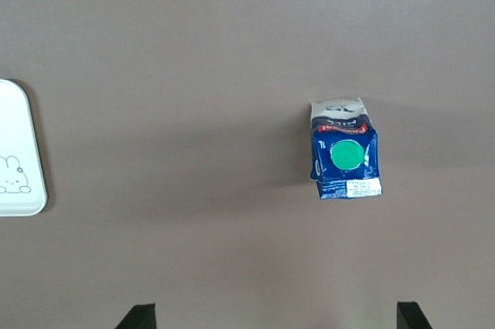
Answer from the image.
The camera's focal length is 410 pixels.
How far apart are the fingertips and the milk at pixel <343, 160>? [mm] Reply in plain English. -> The gap between the jaw tips and the milk at pixel <343, 160> is about 280 mm.
